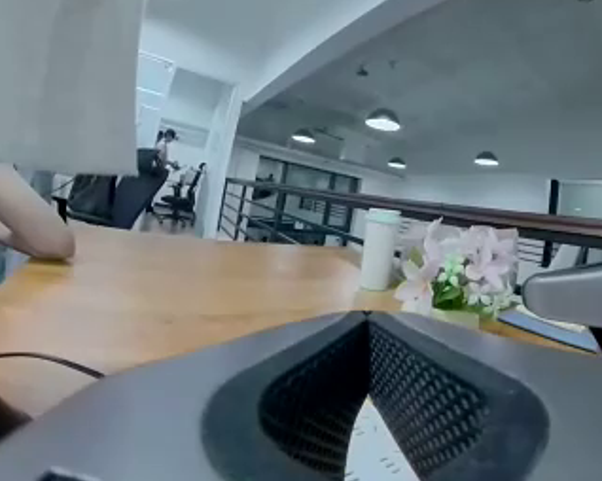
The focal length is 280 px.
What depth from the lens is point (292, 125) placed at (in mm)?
5684

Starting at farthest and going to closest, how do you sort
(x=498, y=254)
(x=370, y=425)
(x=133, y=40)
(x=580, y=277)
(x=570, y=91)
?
(x=570, y=91) > (x=498, y=254) > (x=370, y=425) > (x=133, y=40) > (x=580, y=277)

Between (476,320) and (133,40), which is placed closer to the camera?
(133,40)

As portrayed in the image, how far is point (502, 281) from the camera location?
0.303 metres

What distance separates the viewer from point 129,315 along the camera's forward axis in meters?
0.392

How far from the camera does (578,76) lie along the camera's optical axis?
6.865 ft

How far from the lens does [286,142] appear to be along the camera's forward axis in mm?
5748

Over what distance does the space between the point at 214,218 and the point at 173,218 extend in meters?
1.297

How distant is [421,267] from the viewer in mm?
336

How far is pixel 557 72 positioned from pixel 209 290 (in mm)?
4284

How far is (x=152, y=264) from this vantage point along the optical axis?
2.020 ft

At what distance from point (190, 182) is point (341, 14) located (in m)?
4.094

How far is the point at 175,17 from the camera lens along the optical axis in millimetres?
3151

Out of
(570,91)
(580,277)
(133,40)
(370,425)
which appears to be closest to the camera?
(580,277)

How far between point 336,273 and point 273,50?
144.58 inches

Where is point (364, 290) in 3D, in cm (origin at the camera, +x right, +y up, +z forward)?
(14.1, -11.9, 65.7)

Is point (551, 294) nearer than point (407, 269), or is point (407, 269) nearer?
point (551, 294)

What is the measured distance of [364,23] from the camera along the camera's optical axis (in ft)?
4.910

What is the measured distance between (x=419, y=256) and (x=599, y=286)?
0.266 m

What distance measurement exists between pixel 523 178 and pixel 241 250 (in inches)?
274.10

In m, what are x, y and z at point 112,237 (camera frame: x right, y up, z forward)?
(-0.496, -0.011, 0.731)

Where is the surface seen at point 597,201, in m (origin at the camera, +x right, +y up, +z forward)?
(6.554, 0.487, 4.265)

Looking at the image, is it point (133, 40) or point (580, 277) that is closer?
point (580, 277)
